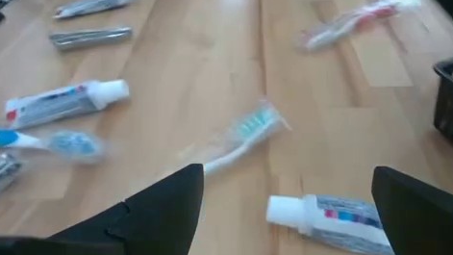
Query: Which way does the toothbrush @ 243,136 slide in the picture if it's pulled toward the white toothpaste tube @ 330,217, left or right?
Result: right
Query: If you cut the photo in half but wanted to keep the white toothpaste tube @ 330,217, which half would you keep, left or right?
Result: right
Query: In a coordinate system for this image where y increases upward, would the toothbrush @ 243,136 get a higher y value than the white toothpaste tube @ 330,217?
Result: yes
